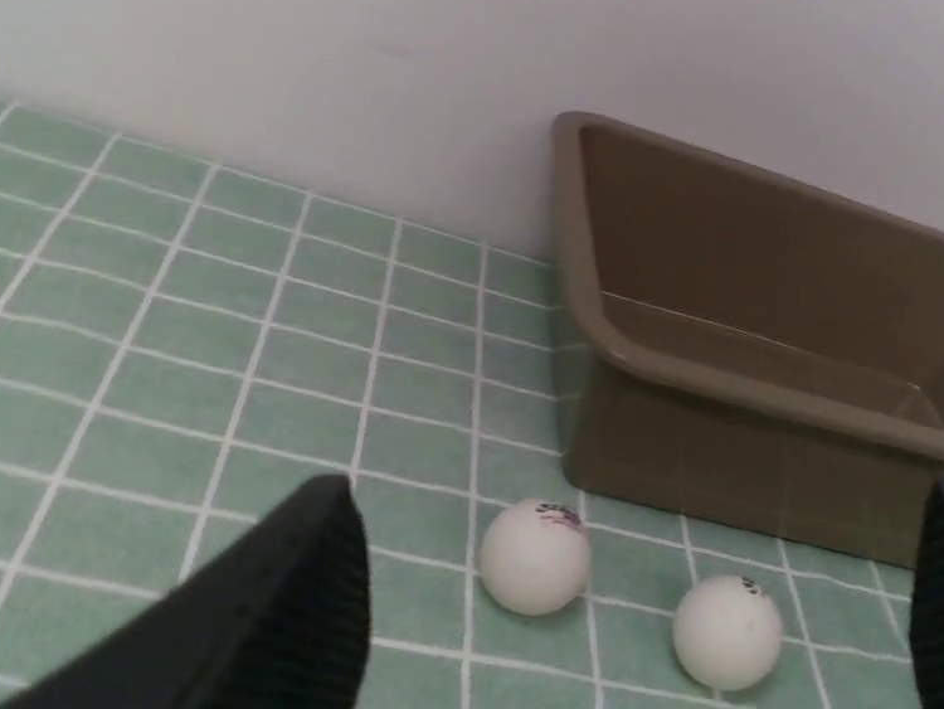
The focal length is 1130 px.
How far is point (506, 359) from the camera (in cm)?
54.4
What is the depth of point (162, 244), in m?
0.511
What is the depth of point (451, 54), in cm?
57.9
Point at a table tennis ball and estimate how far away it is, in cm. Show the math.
Position in the image: (534, 559)
Endpoints: (534, 500), (534, 615)
Size in the image = 615 - 500 = 115 px
Real size ≈ 3.9 cm
Distance = focal length · real size / size in the image = 1130 · 3.9 / 115 = 38.3 cm
